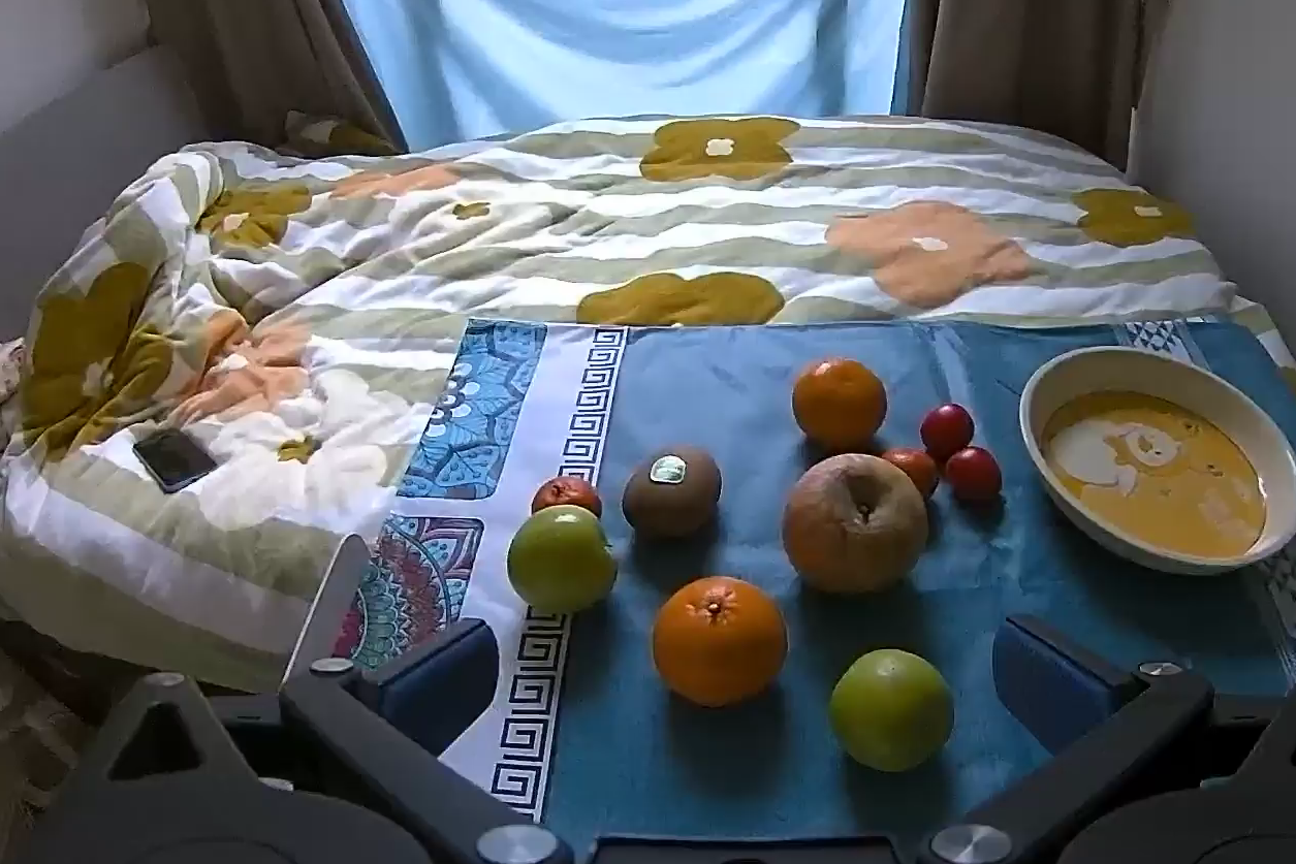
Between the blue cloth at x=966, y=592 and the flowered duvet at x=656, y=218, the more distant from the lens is the flowered duvet.
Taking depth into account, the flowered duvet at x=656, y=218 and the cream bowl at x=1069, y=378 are 78.6 cm apart.
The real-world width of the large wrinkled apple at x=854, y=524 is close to 7.2 cm.
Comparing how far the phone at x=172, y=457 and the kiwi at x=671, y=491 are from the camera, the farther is the phone.
